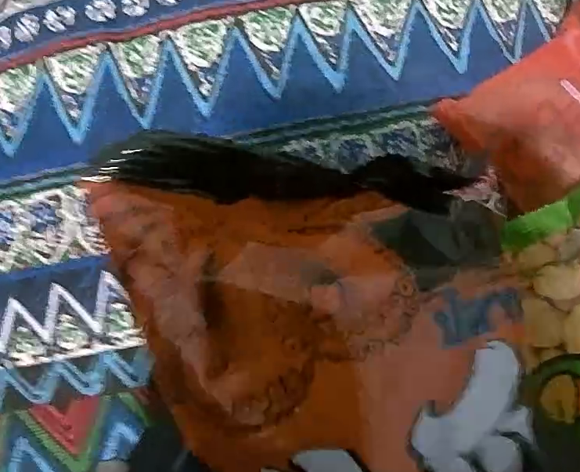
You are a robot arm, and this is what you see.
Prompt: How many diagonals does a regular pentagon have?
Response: A regular pentagon has five diagonals.

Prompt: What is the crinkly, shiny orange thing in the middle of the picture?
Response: It looks like a plastic bag or packet.

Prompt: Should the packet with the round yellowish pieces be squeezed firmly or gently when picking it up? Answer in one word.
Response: Gently

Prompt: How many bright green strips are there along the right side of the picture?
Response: There is one bright green strip on the right side.

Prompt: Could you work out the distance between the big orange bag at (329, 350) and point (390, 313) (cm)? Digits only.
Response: 1.2

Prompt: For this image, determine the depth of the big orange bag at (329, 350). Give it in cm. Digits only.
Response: 7.6

